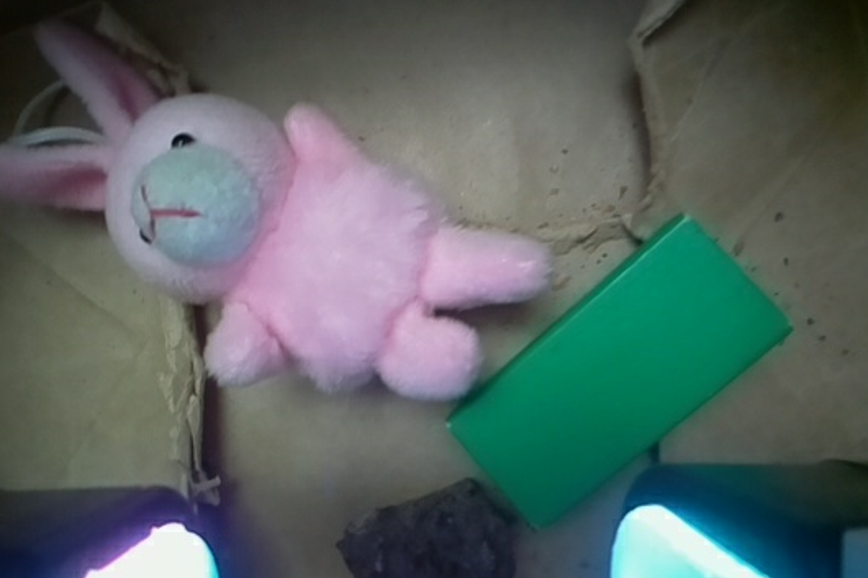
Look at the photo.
**Question:** Does nudging the green block near <675, 321> toward the left edge of the picture mean closing in on the pink plush bunny sideways?
**Answer:** Yes.

**Question:** If the green block near <675, 321> had been mistakenly moved to exactly where the rock is, which way would it need to go back in the image, left or right?
**Answer:** Right.

